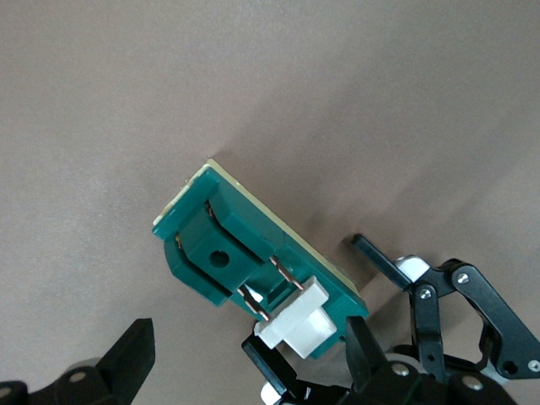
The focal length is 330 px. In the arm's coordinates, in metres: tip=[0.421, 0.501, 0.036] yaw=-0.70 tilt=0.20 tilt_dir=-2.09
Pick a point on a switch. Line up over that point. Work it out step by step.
Switch: pixel (228, 228)
Where the gripper would land: (250, 322)
Offset right in the image ≈ -0.008 m
Offset up in the image ≈ 0.055 m
Image right, in the arm's axes = (cos(yaw), sin(yaw)) = (cos(-0.70), sin(-0.70)) = (0.765, -0.644)
Image up, in the arm's axes = (-sin(yaw), cos(yaw)) = (0.644, 0.765)
Move = offset right * image right + offset up * image up = -0.008 * (0.765, -0.644) + 0.055 * (0.644, 0.765) = (0.029, 0.047) m
New position = tip + move = (0.421, 0.501) + (0.029, 0.047) = (0.450, 0.548) m
Length of the move = sqrt(0.029^2 + 0.047^2) = 0.055 m
Lined up to begin with (within 0.02 m)? 0.055 >= 0.02, so no
